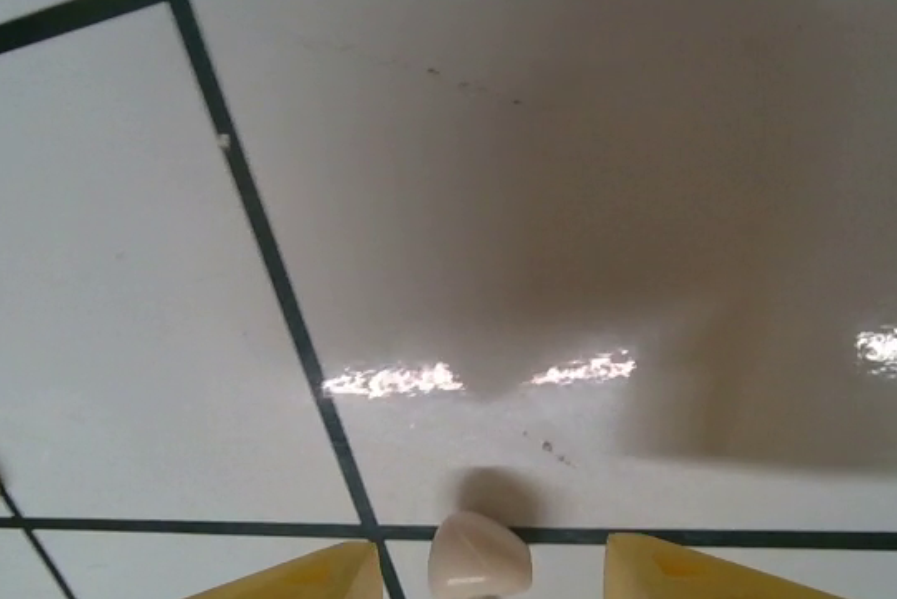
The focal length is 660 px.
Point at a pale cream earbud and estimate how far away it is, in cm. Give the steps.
Position in the image: (478, 560)
Edge pixels: (435, 534), (508, 594)
Apparent size = sqrt((508 - 435)**2 + (594 - 534)**2) = 94 px
Actual size ~ 1.6 cm
Depth = focal length * actual size / apparent size = 660 * 1.6 / 94 = 11.2 cm
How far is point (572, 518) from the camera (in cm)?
11.5
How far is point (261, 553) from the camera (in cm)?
14.3
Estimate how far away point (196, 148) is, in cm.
10.2
